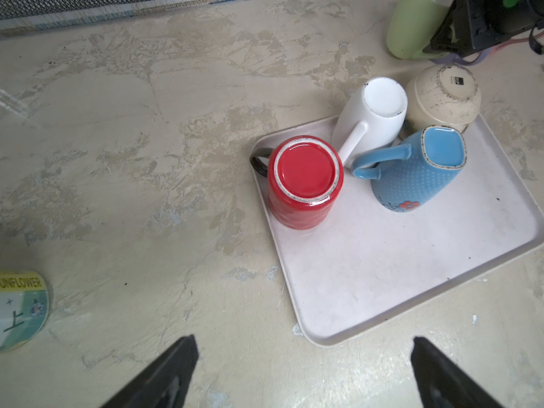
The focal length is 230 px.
If the robot grabbed at the view's centre and missed the light green mug near (417, 17), on which side of the light green mug near (417, 17) did that attempt land, left or right?
Answer: left
If the cream mug near (442, 91) gets towed away from the middle of the image, which side goes last, left or right?
Answer: left
